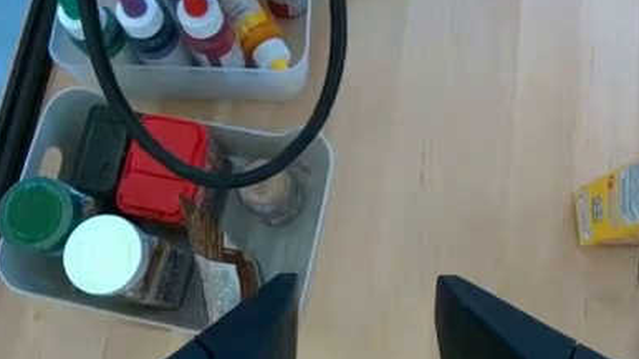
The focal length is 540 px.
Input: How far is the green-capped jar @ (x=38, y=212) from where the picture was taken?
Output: 0.301 metres
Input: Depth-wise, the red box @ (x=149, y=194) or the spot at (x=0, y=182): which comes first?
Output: The red box @ (x=149, y=194)
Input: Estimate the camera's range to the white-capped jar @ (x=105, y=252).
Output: 0.292 metres
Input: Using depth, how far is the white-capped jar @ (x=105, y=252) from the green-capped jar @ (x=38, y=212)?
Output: 0.047 metres
